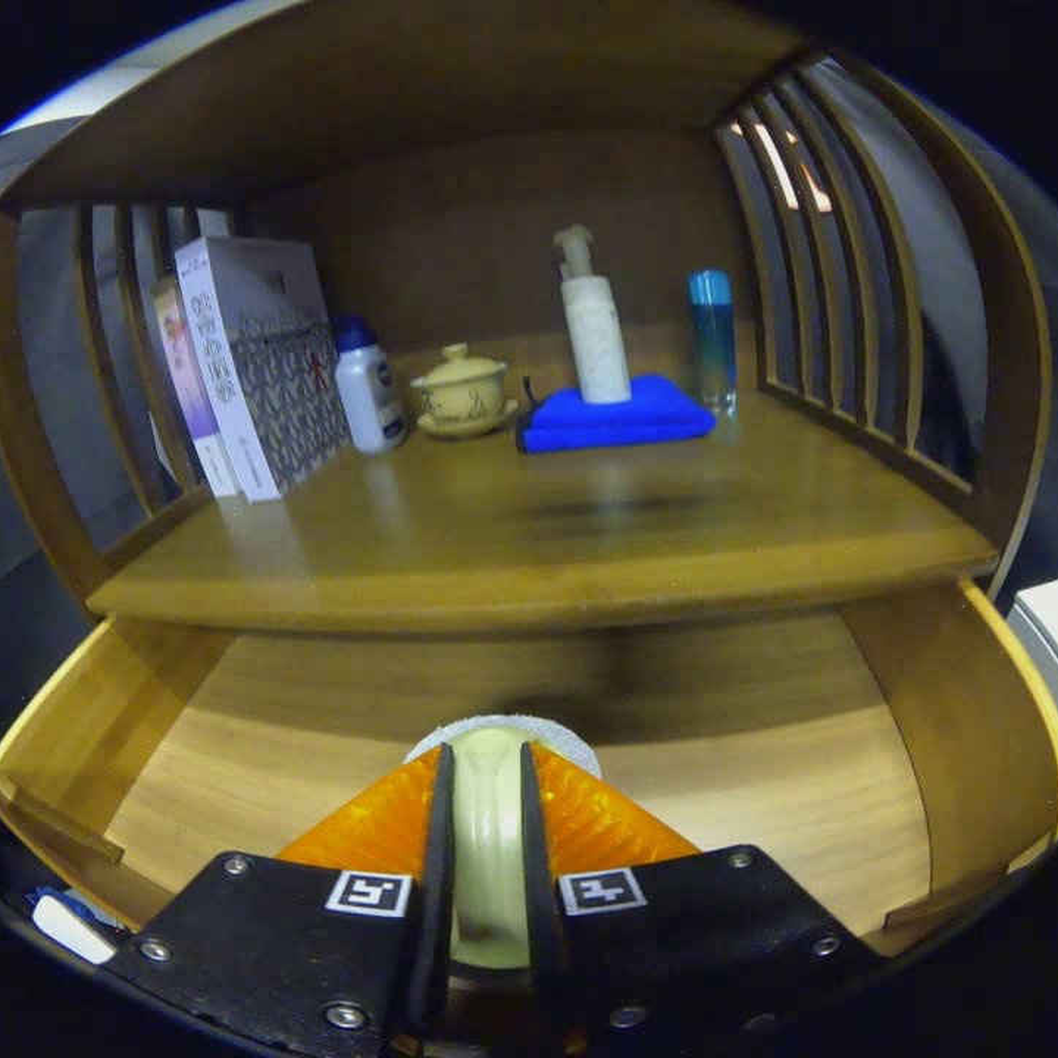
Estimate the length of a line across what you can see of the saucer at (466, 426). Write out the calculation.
Physical span ≈ 7.8 cm
Edge pixels: (421, 429), (514, 414)
Span in the image = √((514 − 421)² + (429 − 414)²) = 94 px
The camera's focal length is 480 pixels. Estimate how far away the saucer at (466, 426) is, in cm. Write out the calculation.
Distance from the camera = focal length × physical span ÷ span in the image = 480 × 7.8 ÷ 94 = 39.8 cm
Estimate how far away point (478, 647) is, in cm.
31.2
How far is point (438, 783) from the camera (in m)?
0.109
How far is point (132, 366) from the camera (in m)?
0.286
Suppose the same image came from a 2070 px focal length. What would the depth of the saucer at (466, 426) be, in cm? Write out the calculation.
Distance from the camera = focal length × physical span ÷ span in the image = 2070 × 7.8 ÷ 94 = 171.8 cm
